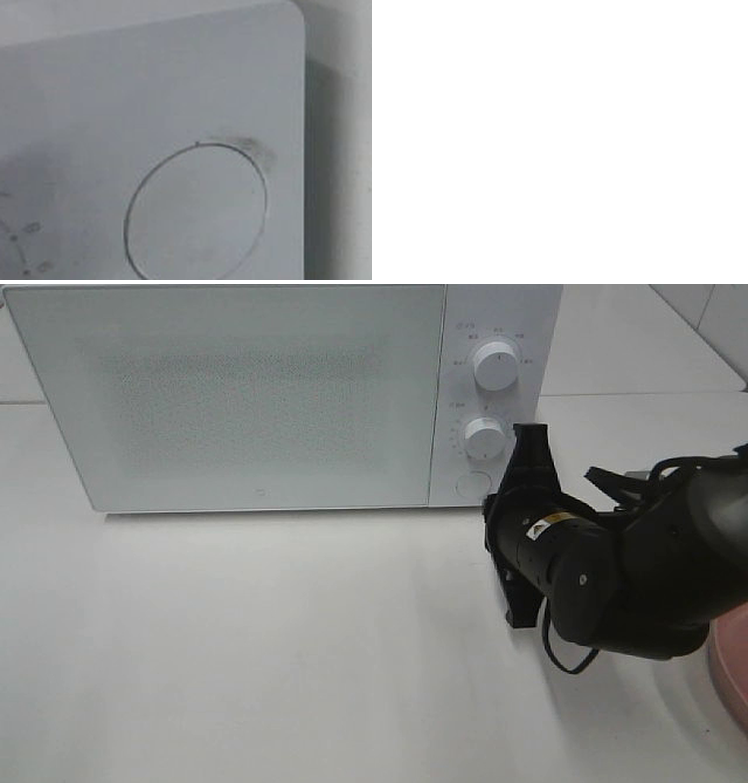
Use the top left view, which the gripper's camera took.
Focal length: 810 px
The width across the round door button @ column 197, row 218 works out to 32 millimetres.
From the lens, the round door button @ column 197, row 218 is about 175 millimetres away.
